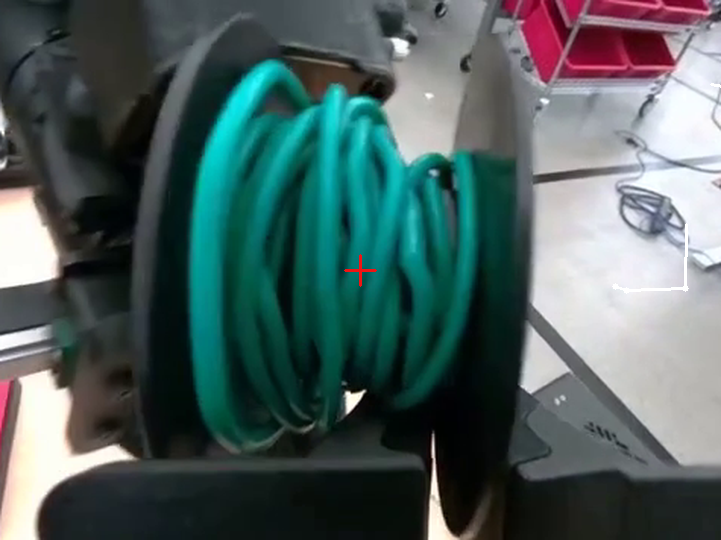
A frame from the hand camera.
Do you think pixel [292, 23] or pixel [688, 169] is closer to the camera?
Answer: Pixel [292, 23]
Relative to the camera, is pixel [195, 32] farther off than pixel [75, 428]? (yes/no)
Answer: No
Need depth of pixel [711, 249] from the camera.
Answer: 2.129 m
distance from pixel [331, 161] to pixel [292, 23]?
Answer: 0.036 m
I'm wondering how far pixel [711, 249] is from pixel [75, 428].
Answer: 2.616 m
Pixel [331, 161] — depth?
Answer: 0.076 m
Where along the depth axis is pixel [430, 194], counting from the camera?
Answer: 0.080 m
